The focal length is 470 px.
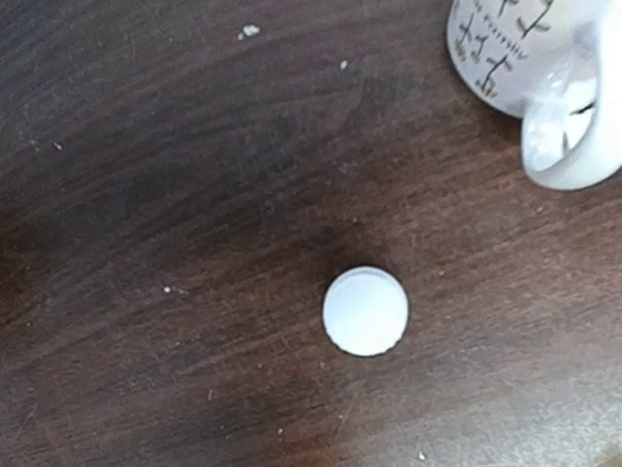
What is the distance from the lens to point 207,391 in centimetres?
22.3

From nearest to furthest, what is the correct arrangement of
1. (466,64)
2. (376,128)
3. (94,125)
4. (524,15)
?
1. (524,15)
2. (466,64)
3. (376,128)
4. (94,125)

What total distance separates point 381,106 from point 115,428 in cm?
22.2

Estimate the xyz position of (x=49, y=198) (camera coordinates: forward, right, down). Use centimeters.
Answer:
(24.4, -15.3, -2.3)

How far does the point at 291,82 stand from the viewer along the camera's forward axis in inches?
9.09

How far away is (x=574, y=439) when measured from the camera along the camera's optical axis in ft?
0.65

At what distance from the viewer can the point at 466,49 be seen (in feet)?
0.63

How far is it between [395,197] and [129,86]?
0.16m

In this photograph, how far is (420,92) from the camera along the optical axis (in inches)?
8.76

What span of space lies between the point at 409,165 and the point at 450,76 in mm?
53

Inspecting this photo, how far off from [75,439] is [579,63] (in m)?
0.31

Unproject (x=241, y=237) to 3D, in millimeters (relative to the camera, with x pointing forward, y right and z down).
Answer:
(227, -34, 2)

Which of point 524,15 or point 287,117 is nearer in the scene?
point 524,15

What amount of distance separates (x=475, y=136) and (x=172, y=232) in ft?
0.52

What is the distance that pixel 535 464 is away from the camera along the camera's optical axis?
19.9 cm

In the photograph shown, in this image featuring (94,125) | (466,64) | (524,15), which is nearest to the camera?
(524,15)

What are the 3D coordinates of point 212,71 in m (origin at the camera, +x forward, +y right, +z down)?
(0.237, -0.053, -0.086)

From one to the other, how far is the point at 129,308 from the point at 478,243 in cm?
18.0

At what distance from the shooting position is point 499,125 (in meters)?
0.22

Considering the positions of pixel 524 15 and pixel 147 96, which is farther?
pixel 147 96

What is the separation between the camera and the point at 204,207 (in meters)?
0.23

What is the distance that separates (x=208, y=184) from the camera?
0.760 ft

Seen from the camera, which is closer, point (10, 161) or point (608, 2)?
point (608, 2)
